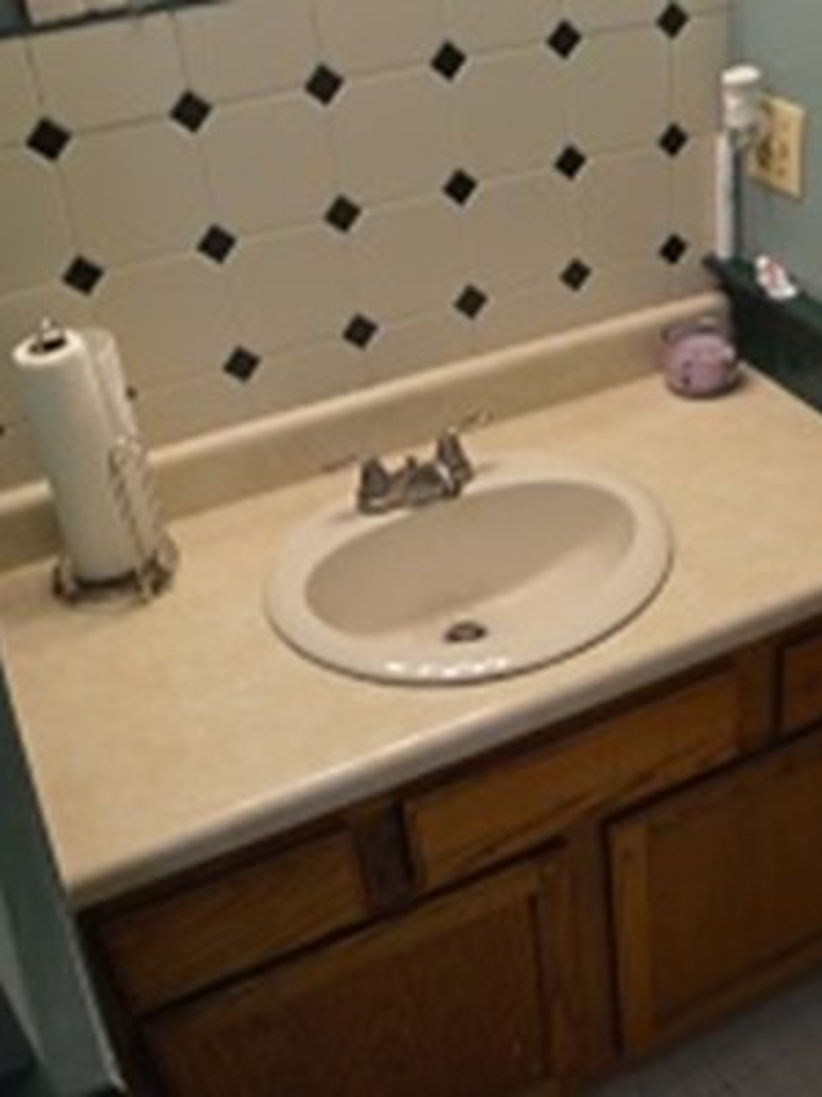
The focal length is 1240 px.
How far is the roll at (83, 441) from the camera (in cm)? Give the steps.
Opposite edges: (67, 327), (117, 585)
Actual size ≈ 30.0 cm
Size in pixels = √((117 - 67)² + (585 - 327)²) = 263 px
Depth = focal length × actual size / size in pixels = 1240 × 30.0 / 263 = 141.4 cm
